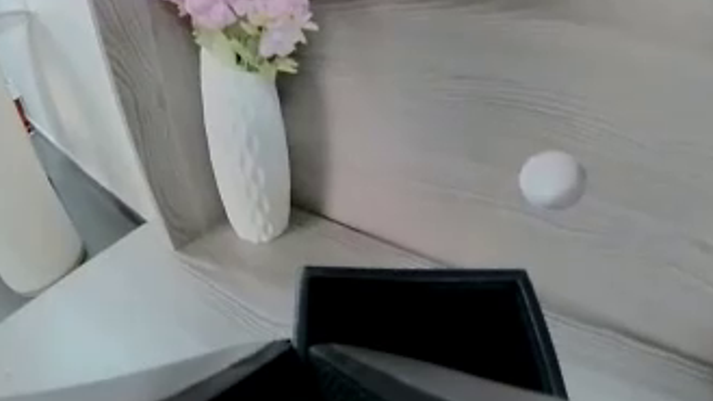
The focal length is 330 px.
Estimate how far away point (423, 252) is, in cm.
31.6
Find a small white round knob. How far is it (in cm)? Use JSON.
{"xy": [551, 178], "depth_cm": 21.2}
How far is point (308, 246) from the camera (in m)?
0.335
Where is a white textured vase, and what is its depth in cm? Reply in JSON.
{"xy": [245, 154], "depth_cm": 28.6}
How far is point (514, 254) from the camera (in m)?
0.258
